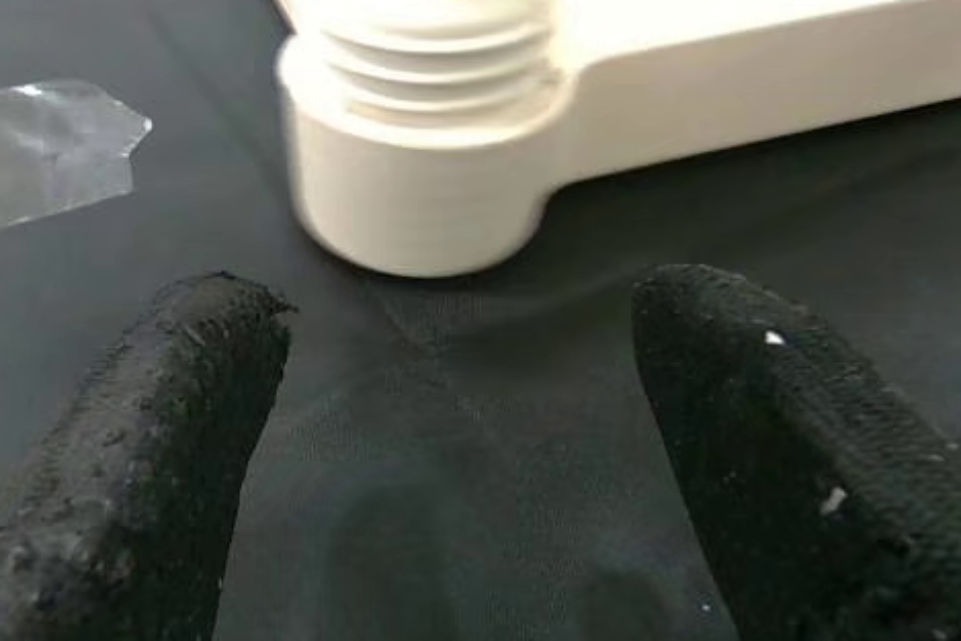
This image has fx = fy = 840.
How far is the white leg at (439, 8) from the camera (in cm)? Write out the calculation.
Physical span ≈ 4.3 cm
Endpoints: (298, 8), (550, 8)
Span in the image = 550 - 298 = 252 px
Depth = focal length · physical span / span in the image = 840 · 4.3 / 252 = 14.3 cm
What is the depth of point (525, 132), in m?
0.149
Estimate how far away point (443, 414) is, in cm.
15.2
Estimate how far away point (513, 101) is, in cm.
14.6
